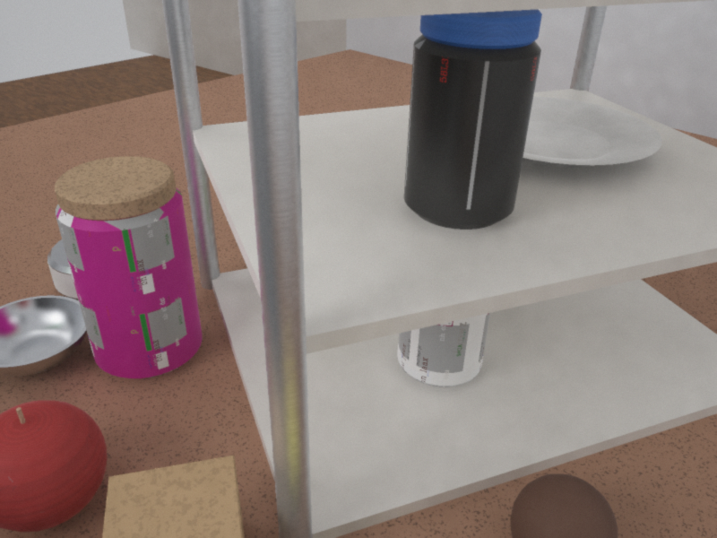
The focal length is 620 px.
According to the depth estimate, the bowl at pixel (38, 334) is 51.7 cm from the camera.
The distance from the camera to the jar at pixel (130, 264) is 42.0 cm.
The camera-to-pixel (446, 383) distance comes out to 45.7 cm.
